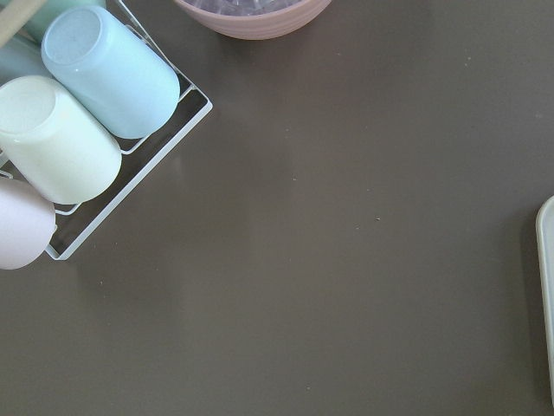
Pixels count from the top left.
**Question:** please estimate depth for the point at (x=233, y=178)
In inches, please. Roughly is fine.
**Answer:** 16in.

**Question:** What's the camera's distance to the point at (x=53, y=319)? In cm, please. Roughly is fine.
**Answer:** 41cm.

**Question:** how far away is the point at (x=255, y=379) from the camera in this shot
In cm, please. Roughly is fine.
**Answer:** 39cm.

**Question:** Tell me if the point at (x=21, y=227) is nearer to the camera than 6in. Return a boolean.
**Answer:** False

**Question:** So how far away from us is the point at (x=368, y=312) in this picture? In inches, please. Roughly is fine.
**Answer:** 15in.

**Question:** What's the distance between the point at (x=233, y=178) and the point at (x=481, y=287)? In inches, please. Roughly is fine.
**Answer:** 10in.

